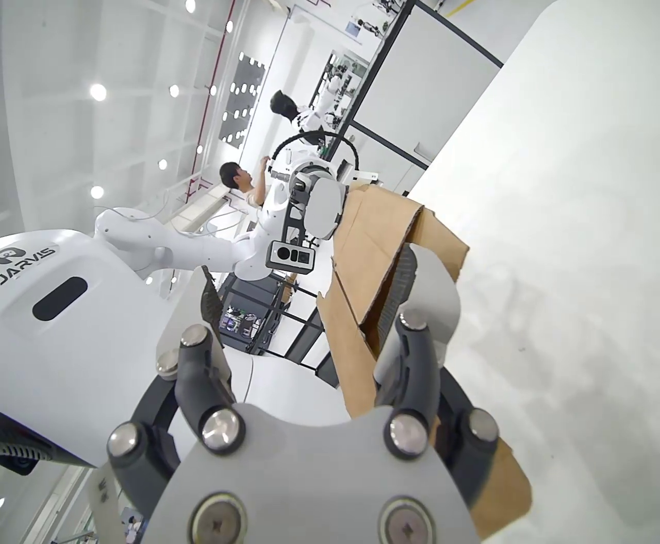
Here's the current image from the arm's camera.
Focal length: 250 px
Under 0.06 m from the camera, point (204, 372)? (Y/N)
N
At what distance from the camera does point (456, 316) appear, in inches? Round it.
3 in
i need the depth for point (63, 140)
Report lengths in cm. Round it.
342 cm
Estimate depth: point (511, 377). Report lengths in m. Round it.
0.23 m
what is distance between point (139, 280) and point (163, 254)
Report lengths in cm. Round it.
18 cm
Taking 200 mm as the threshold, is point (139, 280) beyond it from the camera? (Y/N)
Y
